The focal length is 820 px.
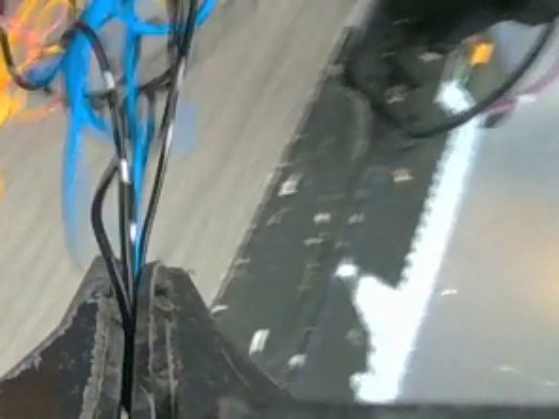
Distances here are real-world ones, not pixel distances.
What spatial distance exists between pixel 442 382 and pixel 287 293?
0.13 metres

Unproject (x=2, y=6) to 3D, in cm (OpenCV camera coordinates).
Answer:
(-13.6, -10.0, 38.3)

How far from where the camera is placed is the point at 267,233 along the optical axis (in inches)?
18.16

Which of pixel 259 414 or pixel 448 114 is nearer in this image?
pixel 259 414

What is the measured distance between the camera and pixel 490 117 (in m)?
0.62

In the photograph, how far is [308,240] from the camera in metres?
0.48

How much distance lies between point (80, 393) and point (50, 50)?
0.34 metres

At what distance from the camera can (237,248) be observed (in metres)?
0.45

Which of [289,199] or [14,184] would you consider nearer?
[14,184]

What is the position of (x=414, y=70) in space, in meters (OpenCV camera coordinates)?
(0.088, -0.093, 0.559)

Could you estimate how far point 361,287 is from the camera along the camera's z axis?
1.627 ft

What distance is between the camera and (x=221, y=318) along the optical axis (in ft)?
1.41

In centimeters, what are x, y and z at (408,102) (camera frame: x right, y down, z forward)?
(8.3, -7.1, 55.3)

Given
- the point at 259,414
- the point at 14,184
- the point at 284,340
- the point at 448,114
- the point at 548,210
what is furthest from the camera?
the point at 548,210

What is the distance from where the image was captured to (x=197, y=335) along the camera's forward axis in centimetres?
10.5

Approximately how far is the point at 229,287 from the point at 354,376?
0.308ft

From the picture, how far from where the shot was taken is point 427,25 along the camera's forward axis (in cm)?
56.3

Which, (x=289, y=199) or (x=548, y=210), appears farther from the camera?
(x=548, y=210)

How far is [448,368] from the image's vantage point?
0.53 metres

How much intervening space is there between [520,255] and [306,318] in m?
0.21

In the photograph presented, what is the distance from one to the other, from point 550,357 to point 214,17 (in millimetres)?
330

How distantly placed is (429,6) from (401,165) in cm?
10.9

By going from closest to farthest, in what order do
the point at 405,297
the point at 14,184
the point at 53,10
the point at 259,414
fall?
the point at 259,414 < the point at 14,184 < the point at 53,10 < the point at 405,297
